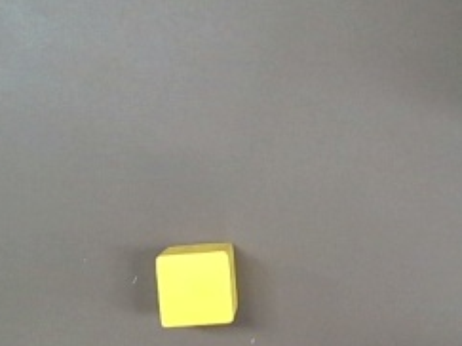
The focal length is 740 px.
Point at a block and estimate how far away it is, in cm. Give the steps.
Pixel: (194, 274)
Opposite edges: (194, 246), (199, 326)
Apparent size = sqrt((199 - 194)^2 + (326 - 246)^2) = 80 px
Real size: about 5.4 cm
Depth = focal length * real size / apparent size = 740 * 5.4 / 80 = 50.0 cm
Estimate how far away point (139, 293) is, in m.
0.548
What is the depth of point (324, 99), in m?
0.534
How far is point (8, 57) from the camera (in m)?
0.538
